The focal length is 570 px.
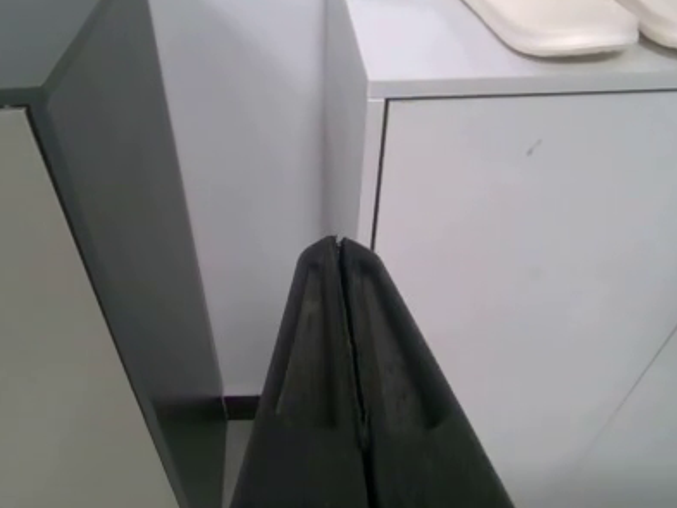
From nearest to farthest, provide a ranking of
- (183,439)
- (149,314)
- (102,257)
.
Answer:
(102,257), (149,314), (183,439)

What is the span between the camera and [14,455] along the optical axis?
1.386ft

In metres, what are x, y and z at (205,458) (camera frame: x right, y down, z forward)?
(-0.147, 0.227, 0.603)

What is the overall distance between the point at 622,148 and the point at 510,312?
0.356 ft

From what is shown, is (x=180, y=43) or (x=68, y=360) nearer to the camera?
(x=68, y=360)

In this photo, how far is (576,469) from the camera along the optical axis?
0.475m

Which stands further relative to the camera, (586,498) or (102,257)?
(586,498)

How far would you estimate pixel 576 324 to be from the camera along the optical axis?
13.36 inches

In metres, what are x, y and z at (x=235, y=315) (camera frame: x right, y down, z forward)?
(-0.120, 0.072, 0.639)

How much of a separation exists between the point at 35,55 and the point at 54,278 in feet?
0.384

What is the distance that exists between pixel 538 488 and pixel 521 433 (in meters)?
0.107

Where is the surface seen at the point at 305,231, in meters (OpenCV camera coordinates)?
(-0.034, -0.022, 0.561)

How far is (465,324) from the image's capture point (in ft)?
1.087

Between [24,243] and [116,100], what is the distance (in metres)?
0.105

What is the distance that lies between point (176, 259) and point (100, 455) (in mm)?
174

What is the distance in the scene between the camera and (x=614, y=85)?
23.8 centimetres

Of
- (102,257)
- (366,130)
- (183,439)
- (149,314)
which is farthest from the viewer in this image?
(183,439)

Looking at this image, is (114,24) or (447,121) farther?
(114,24)

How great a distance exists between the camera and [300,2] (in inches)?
16.47

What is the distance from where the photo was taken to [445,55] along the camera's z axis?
24.4 centimetres

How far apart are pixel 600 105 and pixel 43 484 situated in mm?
497

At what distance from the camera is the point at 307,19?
42.6 centimetres

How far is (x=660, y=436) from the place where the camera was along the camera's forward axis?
44.4 cm
